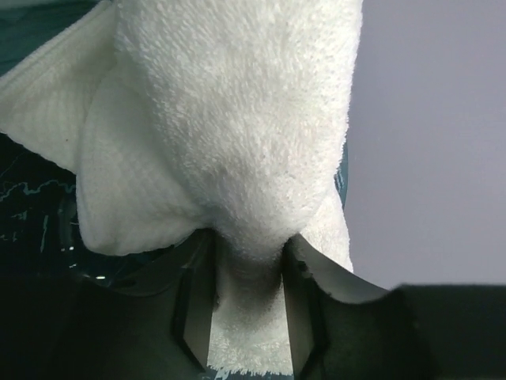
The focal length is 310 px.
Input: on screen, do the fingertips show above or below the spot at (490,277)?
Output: Above.
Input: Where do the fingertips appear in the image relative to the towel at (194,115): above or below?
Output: Below.
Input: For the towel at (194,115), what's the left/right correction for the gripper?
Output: Left: 1.8 centimeters.
